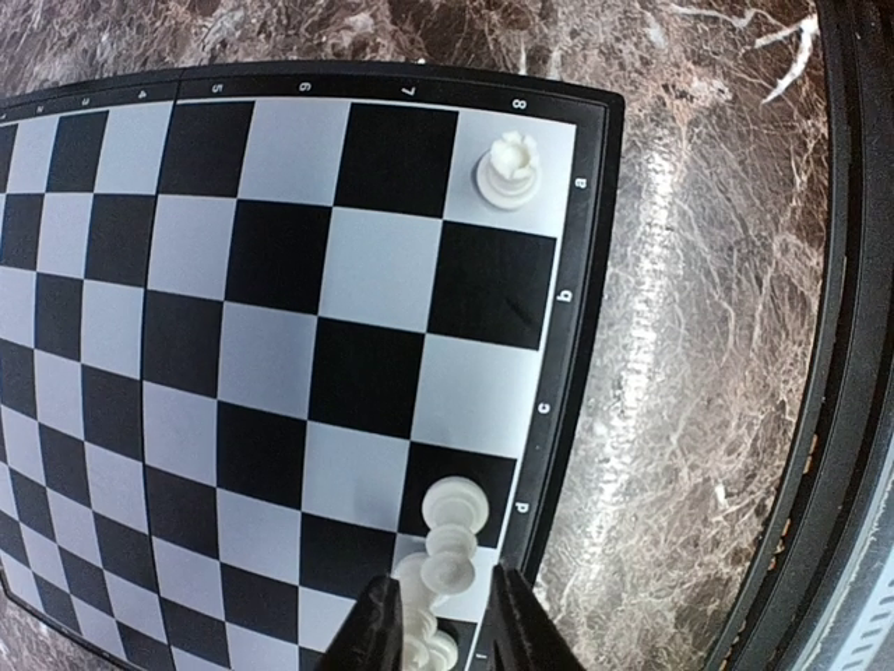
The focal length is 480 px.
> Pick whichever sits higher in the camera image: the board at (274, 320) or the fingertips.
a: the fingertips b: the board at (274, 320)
b
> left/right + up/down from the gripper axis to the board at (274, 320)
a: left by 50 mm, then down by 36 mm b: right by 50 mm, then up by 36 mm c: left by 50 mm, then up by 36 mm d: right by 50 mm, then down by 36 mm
c
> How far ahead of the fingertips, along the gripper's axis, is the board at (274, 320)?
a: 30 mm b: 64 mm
b
